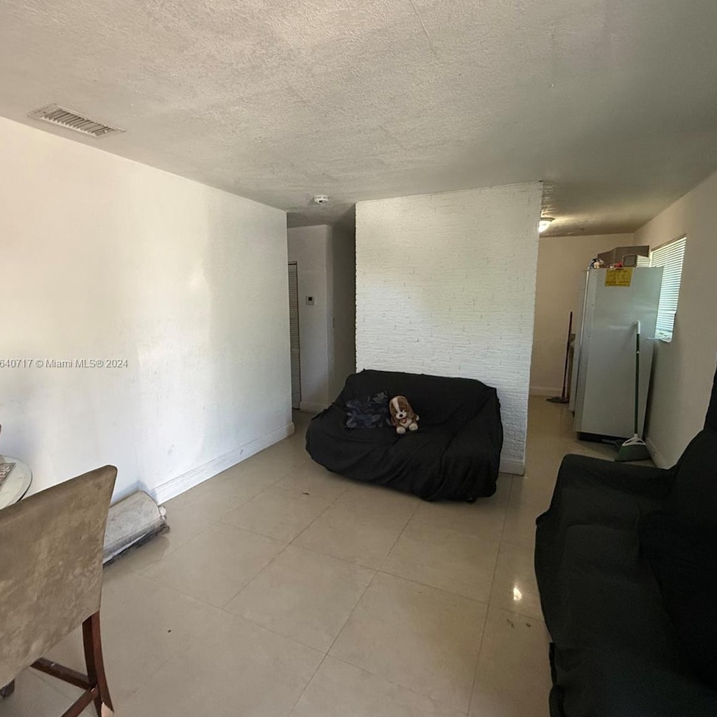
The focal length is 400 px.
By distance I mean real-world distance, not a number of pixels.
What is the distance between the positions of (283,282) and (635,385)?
361 cm

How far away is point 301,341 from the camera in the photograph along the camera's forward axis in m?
5.21

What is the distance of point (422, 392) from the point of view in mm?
3519

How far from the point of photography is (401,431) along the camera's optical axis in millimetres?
3197

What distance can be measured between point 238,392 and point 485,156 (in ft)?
8.87

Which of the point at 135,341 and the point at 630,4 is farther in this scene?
the point at 135,341

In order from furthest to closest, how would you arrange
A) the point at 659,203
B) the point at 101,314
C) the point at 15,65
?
the point at 659,203, the point at 101,314, the point at 15,65

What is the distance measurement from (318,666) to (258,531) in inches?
42.1

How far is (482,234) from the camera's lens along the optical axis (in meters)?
3.32

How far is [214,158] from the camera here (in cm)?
250

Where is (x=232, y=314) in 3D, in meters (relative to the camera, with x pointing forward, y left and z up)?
(3.47, 1.11, 0.38)

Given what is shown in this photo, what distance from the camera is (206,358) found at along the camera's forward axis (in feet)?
10.7

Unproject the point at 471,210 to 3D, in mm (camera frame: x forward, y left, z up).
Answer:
(3323, -940, 1228)

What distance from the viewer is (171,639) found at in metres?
1.75

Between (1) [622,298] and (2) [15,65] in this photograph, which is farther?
(1) [622,298]

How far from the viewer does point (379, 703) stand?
4.81 feet

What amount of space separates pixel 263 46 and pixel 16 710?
255 cm

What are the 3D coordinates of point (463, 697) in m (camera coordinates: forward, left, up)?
(1.49, -0.40, -1.29)

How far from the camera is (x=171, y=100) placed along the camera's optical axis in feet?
5.76

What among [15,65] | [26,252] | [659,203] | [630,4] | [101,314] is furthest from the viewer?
[659,203]

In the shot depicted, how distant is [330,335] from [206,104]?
340 cm

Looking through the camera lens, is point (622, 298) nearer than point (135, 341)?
No

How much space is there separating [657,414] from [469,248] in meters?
2.33
